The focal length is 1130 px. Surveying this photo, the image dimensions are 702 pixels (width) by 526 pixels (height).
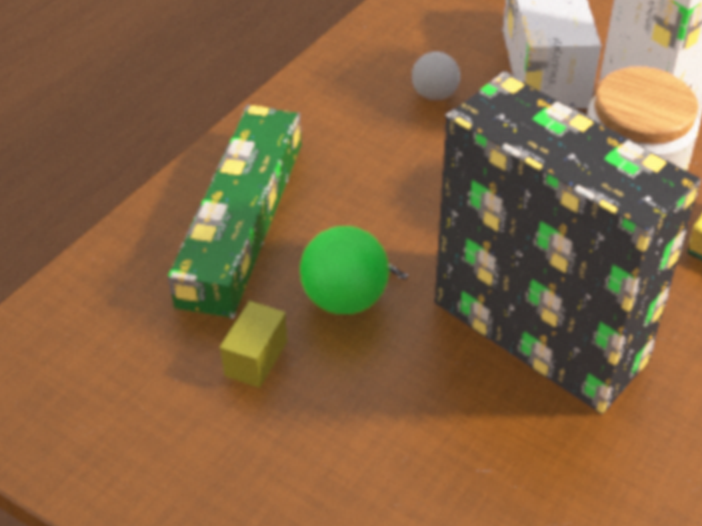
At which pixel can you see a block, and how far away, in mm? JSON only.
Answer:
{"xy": [255, 345], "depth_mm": 815}

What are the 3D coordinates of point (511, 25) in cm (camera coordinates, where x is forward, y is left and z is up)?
(107.0, -15.3, 22.9)

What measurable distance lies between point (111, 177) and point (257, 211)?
3.741ft

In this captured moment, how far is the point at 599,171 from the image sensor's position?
2.298ft

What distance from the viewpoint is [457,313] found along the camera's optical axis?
865 millimetres

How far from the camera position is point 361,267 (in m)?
0.830

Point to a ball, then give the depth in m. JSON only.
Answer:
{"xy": [345, 271], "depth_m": 0.827}

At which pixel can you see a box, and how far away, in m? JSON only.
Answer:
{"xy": [559, 237], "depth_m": 0.727}

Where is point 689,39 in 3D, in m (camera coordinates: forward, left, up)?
(0.885, -0.273, 0.181)

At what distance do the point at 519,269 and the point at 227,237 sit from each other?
9.19 inches

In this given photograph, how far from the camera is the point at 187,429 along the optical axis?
0.809m

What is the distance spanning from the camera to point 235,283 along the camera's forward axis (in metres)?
0.860

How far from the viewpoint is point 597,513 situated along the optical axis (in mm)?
756

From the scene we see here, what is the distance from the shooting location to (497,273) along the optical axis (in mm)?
799

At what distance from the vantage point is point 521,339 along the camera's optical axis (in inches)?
32.47

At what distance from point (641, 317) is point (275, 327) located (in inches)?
10.23
